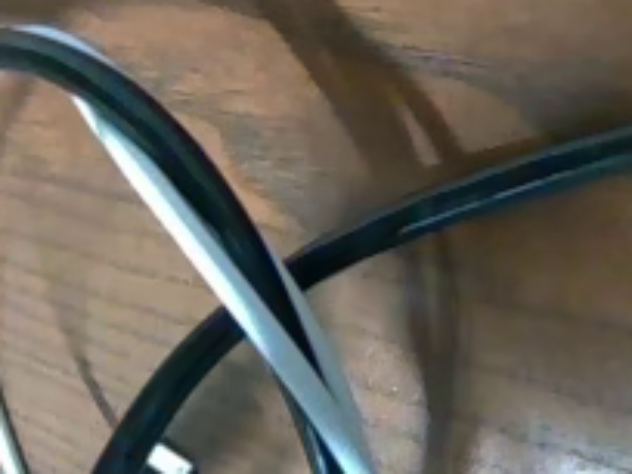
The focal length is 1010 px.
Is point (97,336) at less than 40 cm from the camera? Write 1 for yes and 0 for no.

1

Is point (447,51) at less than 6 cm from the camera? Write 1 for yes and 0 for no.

0

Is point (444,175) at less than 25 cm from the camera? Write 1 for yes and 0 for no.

1

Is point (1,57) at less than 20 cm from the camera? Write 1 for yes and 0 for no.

1

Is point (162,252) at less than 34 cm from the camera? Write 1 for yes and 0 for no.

1

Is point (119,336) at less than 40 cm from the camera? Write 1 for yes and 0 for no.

1

